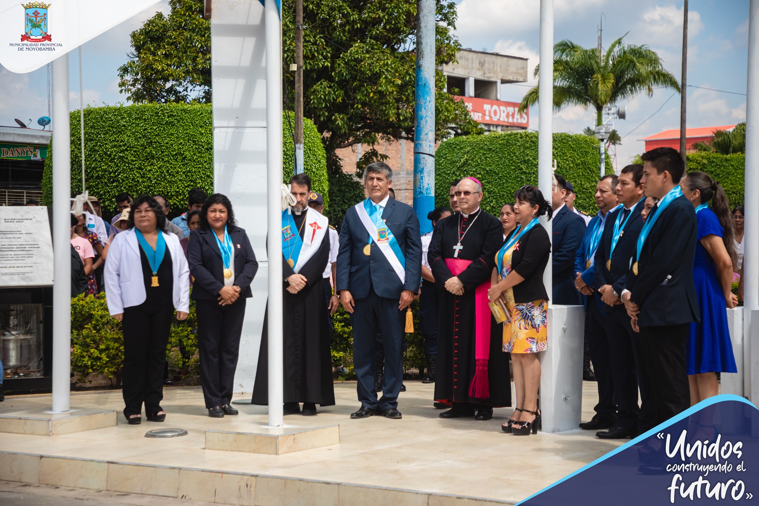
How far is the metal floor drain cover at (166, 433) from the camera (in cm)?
601.2
